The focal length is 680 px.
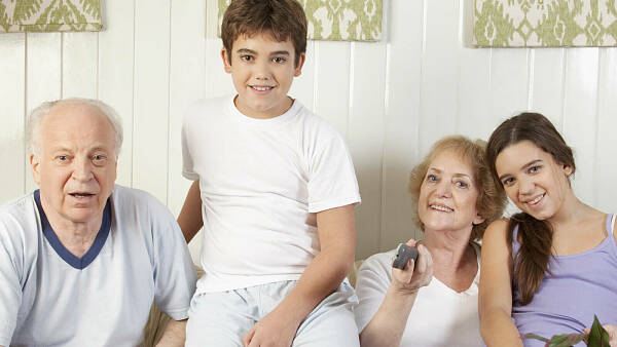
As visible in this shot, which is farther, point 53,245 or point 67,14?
point 67,14

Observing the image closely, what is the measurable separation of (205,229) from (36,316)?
1.70 feet

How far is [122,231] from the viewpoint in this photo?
1712 mm

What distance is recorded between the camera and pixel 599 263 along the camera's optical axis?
72.8 inches

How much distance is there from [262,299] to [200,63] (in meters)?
1.14

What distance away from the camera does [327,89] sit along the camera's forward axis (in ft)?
8.45

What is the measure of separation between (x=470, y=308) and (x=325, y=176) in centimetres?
60

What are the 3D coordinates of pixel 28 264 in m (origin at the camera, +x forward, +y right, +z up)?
(1.58, -0.65, -0.21)

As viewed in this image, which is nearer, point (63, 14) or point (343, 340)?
point (343, 340)

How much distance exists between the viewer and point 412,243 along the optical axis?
61.5 inches

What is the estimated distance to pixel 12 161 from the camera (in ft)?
8.67

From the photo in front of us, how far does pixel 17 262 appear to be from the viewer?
1559 millimetres

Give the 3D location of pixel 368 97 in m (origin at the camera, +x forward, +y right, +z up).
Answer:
(2.59, 0.23, 0.29)

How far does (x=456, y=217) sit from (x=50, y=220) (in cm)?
115

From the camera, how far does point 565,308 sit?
182cm

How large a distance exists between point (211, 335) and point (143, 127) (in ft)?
3.87

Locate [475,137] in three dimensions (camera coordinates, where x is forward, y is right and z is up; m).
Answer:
(2.60, 0.64, 0.14)

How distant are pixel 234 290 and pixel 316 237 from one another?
0.89 ft

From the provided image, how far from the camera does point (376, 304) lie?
1.92 meters

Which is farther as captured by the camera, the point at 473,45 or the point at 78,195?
the point at 473,45

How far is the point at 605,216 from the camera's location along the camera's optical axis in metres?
1.94
